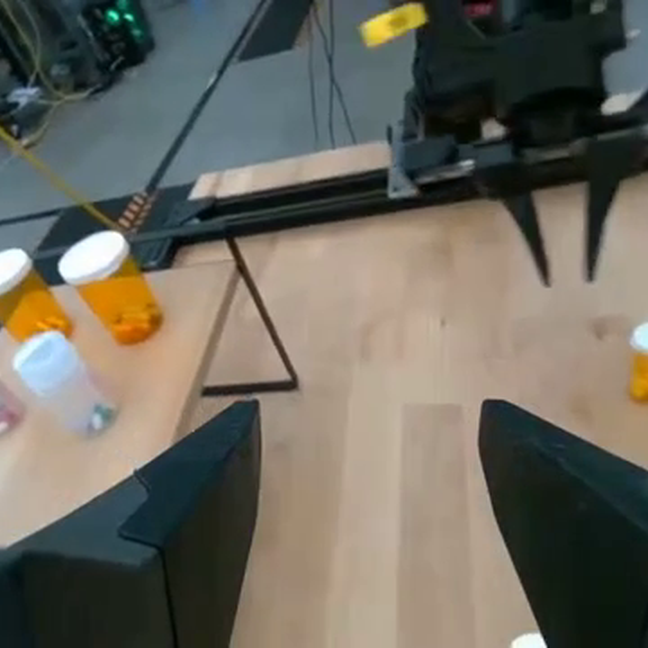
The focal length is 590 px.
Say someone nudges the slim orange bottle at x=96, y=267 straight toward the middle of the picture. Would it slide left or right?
right

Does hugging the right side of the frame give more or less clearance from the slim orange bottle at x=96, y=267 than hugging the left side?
more

